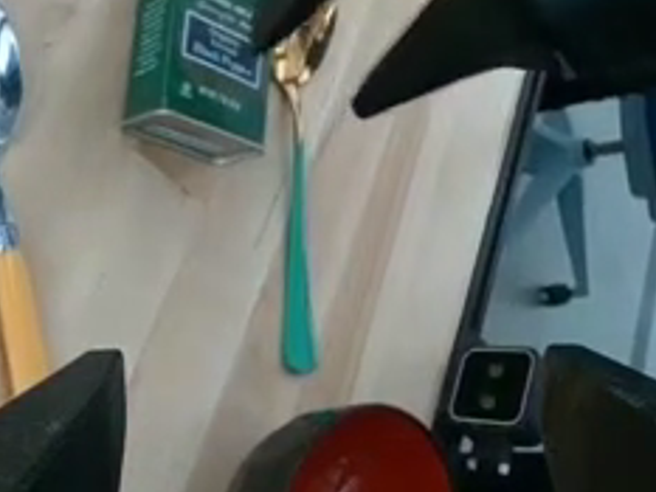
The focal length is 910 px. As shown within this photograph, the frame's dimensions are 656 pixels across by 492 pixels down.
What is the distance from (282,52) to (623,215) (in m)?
2.076

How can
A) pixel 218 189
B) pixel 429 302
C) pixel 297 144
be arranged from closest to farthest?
pixel 218 189 → pixel 297 144 → pixel 429 302

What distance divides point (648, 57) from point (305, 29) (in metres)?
0.203

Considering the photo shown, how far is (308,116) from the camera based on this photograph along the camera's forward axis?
0.459 meters

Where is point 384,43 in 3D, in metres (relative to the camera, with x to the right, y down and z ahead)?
(0.030, -0.113, 0.509)

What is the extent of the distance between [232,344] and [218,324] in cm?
1.2

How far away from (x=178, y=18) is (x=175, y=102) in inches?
1.45

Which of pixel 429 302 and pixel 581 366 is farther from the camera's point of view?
pixel 429 302

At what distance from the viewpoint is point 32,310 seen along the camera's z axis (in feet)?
1.087

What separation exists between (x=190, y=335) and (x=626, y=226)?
2148 millimetres

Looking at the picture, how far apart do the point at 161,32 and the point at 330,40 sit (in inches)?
4.55

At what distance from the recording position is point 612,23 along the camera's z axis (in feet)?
0.869

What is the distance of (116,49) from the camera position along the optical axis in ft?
1.247

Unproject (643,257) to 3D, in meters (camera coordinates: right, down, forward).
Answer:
(0.809, 0.028, 2.436)

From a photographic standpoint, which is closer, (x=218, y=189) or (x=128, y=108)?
(x=128, y=108)

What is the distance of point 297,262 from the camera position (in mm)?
441

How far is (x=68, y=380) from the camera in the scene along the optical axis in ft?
0.308

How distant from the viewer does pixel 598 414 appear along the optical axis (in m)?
0.094

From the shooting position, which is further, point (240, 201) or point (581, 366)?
point (240, 201)

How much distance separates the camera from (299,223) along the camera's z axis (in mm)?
445

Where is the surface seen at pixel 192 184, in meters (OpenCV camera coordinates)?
(-0.061, -0.027, 0.402)

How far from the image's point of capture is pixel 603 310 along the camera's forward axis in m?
2.269

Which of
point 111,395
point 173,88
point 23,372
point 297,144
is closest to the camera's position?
point 111,395
